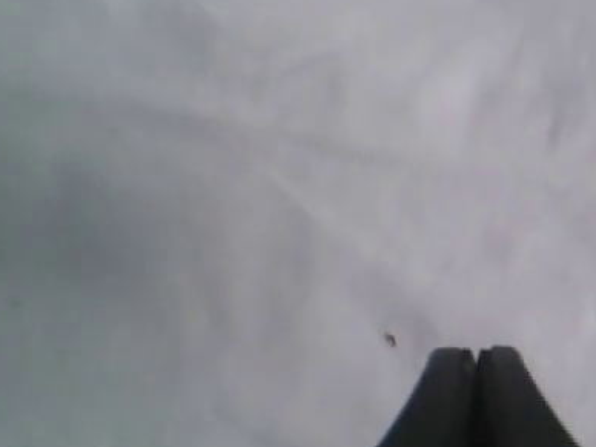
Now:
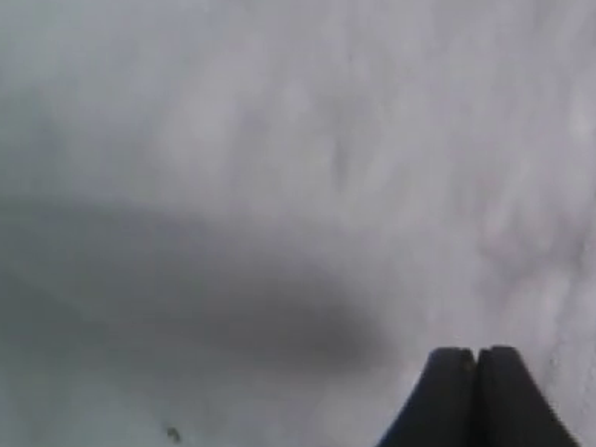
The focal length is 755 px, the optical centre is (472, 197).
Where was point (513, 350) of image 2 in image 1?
on the gripper
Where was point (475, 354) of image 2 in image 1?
on the gripper
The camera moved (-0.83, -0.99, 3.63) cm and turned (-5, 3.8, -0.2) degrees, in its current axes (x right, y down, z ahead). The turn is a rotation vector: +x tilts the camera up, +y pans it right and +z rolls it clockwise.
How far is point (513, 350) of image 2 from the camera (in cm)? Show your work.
In image 1: it moves with the camera, so can't triangulate
Depth ≈ 11.6 cm
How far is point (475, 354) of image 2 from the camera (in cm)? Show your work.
In image 1: it moves with the camera, so can't triangulate
Depth ≈ 14.7 cm
